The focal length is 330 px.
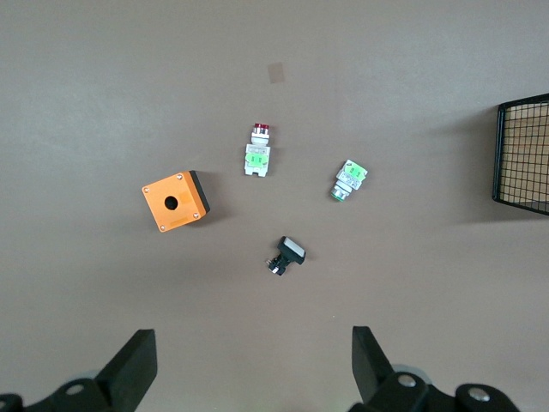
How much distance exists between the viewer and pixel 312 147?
55.1 centimetres

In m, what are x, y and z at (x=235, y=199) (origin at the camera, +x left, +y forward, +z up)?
(0.072, 0.574, 0.018)

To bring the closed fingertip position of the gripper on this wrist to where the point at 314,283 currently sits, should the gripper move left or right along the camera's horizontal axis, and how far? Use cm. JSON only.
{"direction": "right", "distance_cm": 7.7}

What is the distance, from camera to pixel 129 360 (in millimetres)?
123

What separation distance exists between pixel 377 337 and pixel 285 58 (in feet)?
1.690

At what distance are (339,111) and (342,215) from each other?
172 millimetres

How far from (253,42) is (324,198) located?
0.276m

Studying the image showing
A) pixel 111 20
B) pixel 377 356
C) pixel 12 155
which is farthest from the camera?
pixel 12 155

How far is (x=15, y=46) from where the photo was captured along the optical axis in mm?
541

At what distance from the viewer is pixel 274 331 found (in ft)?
2.039

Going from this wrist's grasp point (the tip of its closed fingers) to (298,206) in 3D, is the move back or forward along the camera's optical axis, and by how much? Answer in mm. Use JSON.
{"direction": "forward", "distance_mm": 408}

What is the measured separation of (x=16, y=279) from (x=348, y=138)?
2.177 ft

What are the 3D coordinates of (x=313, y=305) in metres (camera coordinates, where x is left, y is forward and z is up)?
(-0.066, 0.607, -0.176)

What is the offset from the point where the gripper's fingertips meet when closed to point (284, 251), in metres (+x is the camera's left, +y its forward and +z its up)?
(-0.022, 0.392, -0.007)

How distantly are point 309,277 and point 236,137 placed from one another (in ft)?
0.904

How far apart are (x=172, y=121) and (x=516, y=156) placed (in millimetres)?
559

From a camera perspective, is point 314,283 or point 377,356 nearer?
point 377,356

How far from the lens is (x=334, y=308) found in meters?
0.607

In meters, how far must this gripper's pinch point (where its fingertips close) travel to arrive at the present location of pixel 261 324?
0.481

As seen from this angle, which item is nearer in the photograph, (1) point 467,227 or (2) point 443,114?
(2) point 443,114

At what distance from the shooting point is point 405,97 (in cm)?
52.9

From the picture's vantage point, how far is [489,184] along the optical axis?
21.65 inches

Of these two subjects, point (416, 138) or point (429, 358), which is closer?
point (416, 138)

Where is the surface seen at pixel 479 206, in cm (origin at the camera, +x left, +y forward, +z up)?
(-34.3, 55.8, 0.6)

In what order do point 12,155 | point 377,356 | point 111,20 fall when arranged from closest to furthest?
point 377,356 → point 111,20 → point 12,155

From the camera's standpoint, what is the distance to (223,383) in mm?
649

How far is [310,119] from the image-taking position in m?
0.543
